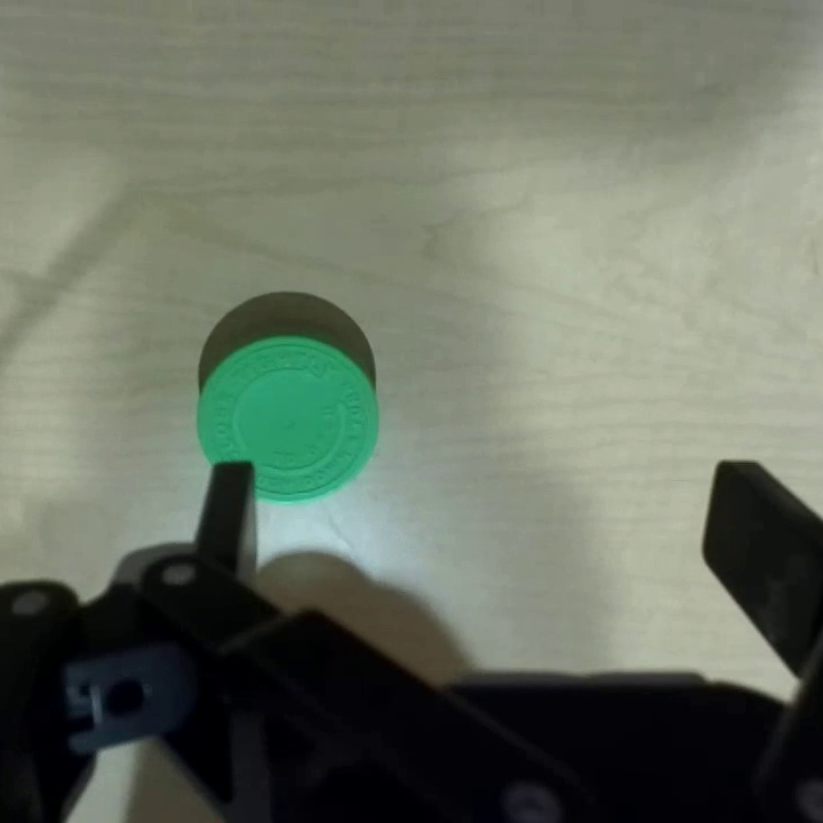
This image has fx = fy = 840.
[INFO] the bright-green round plastic lid est. width: 2.6 inches
